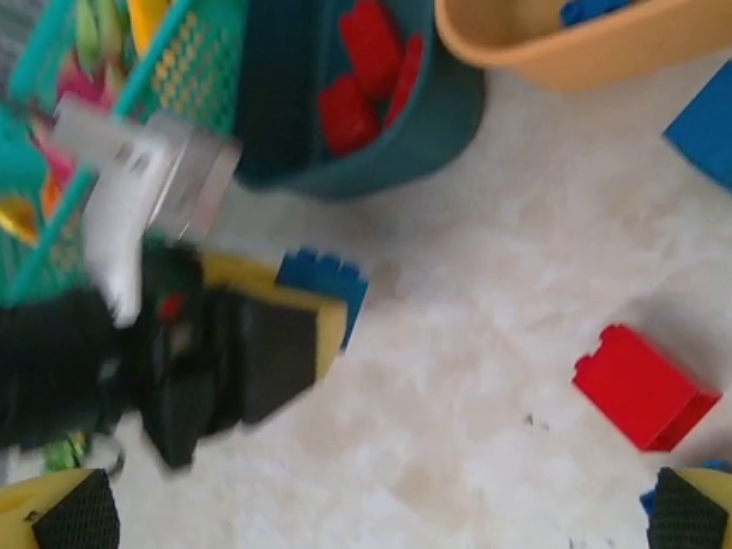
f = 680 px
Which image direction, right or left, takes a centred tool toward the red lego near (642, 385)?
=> Right.
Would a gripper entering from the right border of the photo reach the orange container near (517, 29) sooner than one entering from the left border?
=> Yes.
